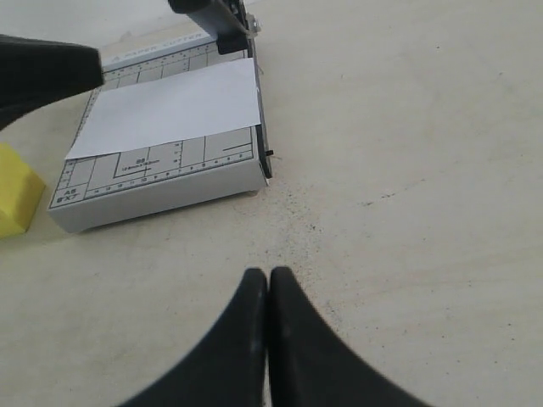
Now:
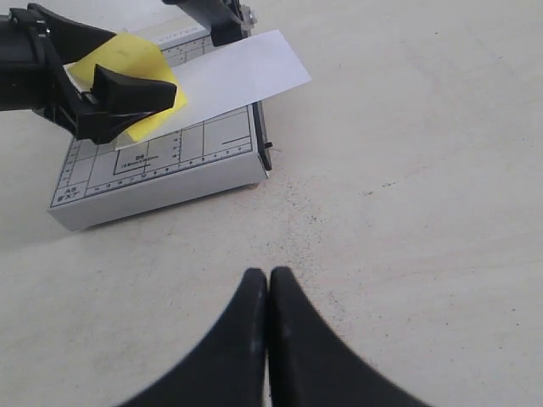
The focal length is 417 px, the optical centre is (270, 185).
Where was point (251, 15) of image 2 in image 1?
[255, 23]
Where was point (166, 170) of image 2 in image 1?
[167, 175]
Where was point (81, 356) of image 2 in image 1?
[75, 359]
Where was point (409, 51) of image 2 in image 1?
[410, 64]
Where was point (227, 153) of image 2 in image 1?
[228, 159]
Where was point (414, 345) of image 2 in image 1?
[410, 357]
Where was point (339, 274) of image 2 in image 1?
[337, 284]
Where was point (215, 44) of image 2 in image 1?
[220, 52]
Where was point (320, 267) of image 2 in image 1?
[318, 276]
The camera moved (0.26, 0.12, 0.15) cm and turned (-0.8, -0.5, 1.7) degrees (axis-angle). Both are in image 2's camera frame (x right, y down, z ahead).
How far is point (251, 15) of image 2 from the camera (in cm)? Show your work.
Same point in image 1: (255, 23)
Lens distortion: small
With the camera's turn undone = (255, 23) rotated by (0.8, 0.5, -1.7) degrees = (254, 17)
Shift in x = 254 - 251 = 3 px, too small to triangulate
Depth ~ 46.6 cm
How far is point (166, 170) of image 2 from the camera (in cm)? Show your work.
Same point in image 1: (167, 175)
Lens distortion: small
With the camera's turn undone = (167, 175) rotated by (0.8, 0.5, -1.7) degrees = (170, 172)
Shift in x = 170 - 166 = 4 px, too small to triangulate
Depth ~ 32.9 cm
